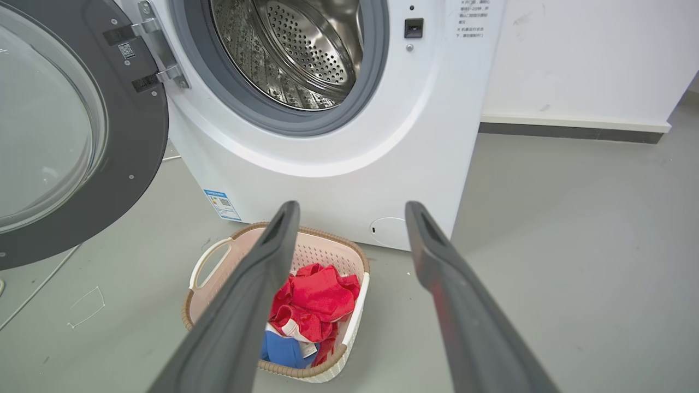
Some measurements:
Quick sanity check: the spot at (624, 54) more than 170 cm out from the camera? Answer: No
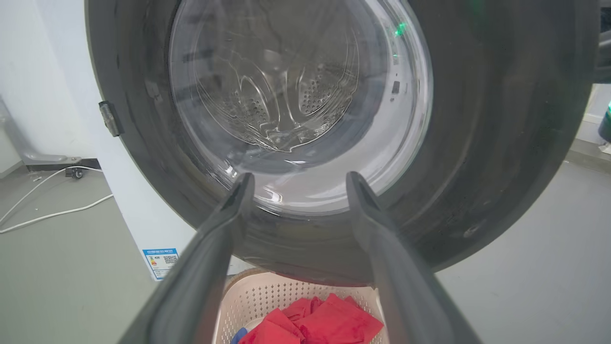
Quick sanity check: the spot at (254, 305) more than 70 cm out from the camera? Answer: No
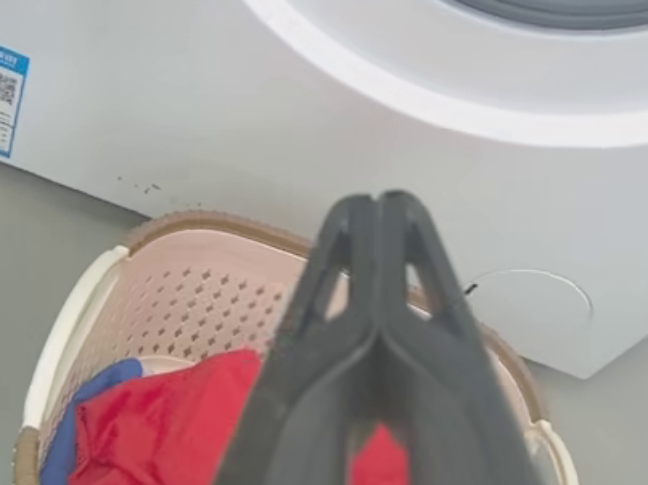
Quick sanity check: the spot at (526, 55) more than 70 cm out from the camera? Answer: No
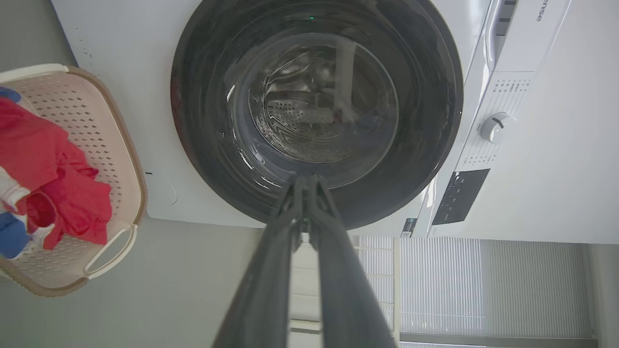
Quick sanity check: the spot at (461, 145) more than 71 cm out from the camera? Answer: No
